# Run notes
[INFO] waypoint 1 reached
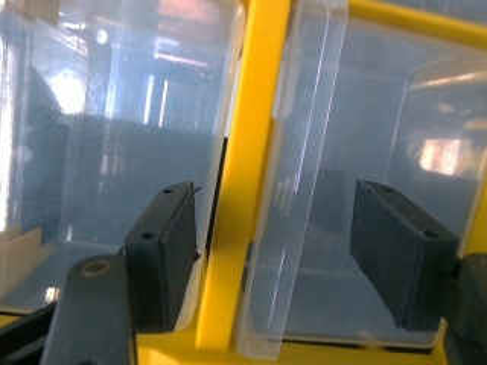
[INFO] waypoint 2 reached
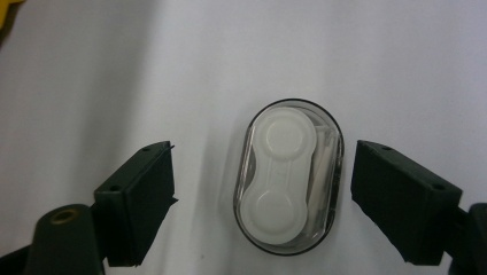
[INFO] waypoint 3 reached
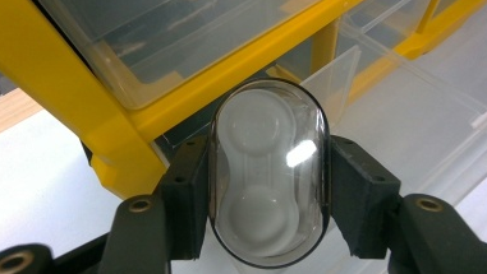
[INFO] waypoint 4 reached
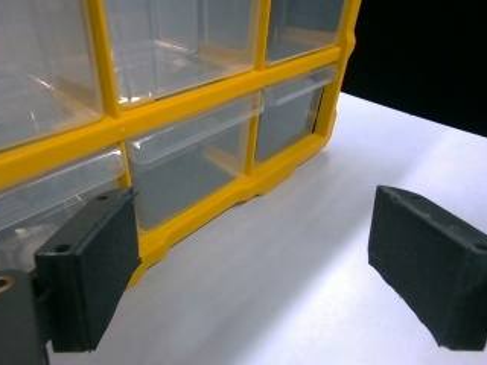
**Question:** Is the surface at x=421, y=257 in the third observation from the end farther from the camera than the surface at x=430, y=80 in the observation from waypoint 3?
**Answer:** no

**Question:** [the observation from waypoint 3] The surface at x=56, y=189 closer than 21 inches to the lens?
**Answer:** yes

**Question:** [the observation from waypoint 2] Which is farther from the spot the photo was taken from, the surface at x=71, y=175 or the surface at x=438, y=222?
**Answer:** the surface at x=71, y=175

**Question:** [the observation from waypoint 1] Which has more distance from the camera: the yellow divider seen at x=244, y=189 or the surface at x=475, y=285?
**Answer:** the yellow divider seen at x=244, y=189

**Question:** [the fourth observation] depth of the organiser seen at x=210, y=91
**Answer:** about 8.4 inches

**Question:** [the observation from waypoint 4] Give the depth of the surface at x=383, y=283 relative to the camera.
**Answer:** about 9.7 inches

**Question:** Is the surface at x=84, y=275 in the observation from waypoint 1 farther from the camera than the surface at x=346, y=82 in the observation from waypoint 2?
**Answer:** no

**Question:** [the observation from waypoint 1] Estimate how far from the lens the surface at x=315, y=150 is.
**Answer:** about 3.9 inches

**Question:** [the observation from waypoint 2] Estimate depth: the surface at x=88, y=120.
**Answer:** about 5.4 inches

